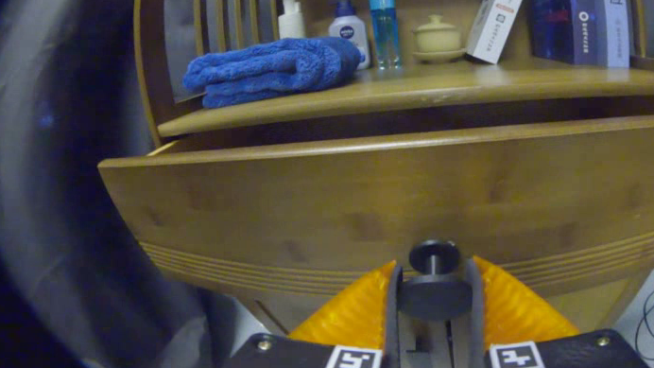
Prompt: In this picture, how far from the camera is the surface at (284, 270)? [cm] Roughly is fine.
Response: Close to 19cm.

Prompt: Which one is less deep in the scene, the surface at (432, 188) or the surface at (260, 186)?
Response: The surface at (432, 188), it seems.

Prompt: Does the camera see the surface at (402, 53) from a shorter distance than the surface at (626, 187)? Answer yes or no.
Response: no

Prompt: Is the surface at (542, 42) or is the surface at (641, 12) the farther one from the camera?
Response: Farther: the surface at (542, 42)

